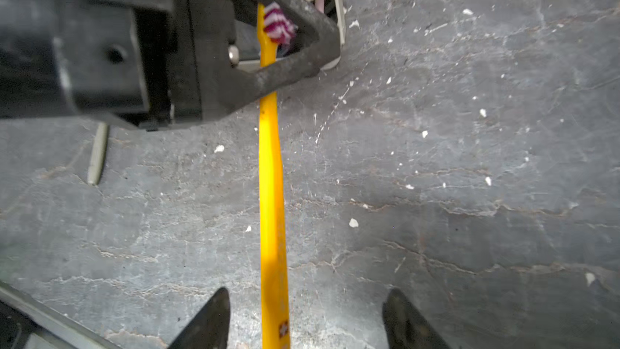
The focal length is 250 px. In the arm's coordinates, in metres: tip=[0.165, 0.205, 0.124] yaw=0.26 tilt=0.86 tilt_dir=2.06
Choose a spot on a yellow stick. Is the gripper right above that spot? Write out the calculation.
Yellow stick: pixel (274, 265)
Going straight down, the gripper lands at: (348, 278)
Error right in the picture ≈ -0.011 m
Error up in the picture ≈ 0.011 m
Picture right, in the arm's axes = (cos(yaw), sin(yaw)) = (cos(0.26), sin(0.26)) = (0.966, 0.257)
Picture up, in the arm's axes = (-sin(yaw), cos(yaw)) = (-0.257, 0.966)
Move = error right · picture right + error up · picture up = -0.011 · (0.966, 0.257) + 0.011 · (-0.257, 0.966) = (-0.013, 0.008) m
Goal = tip + move = (0.165, 0.205) + (-0.013, 0.008) = (0.152, 0.213) m
Length of the move = √((-0.013)² + 0.008²) = 0.015 m
Lined up (within 0.02 m)? 0.015 < 0.02, so yes
